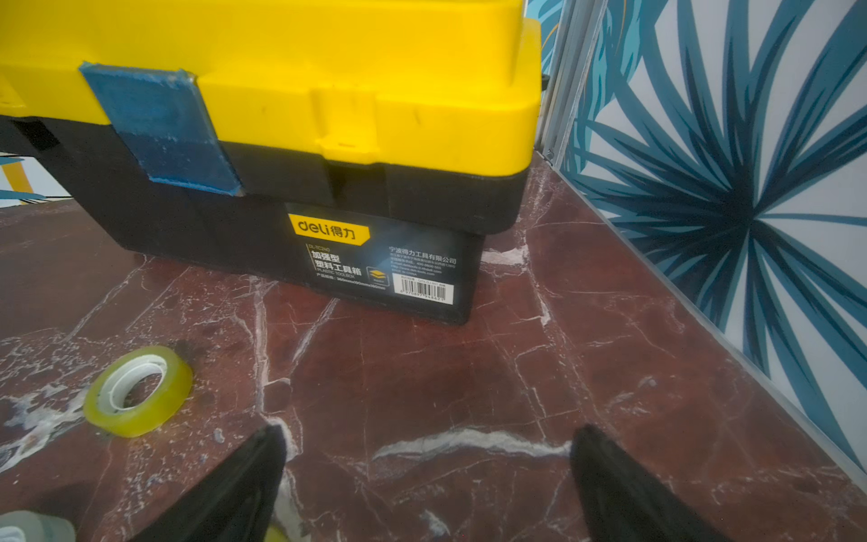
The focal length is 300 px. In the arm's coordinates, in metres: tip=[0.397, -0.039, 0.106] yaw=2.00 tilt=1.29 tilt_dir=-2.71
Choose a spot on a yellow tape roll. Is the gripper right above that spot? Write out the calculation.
Yellow tape roll: pixel (151, 360)
Where the gripper would land: (429, 513)
Error right in the image ≈ -0.186 m
Error up in the image ≈ 0.072 m
Image right, in the arm's axes = (cos(yaw), sin(yaw)) = (cos(2.00), sin(2.00)) = (-0.416, 0.909)
Image up, in the arm's axes = (-sin(yaw), cos(yaw)) = (-0.909, -0.416)
Move = error right × image right + error up × image up = -0.186 × (-0.416, 0.909) + 0.072 × (-0.909, -0.416) = (0.012, -0.199) m
Goal = tip + move = (0.397, -0.039) + (0.012, -0.199) = (0.409, -0.238) m
Length of the move = √(0.012² + (-0.199)²) = 0.199 m
Lined up (within 0.02 m)? 0.199 ≥ 0.02, so no
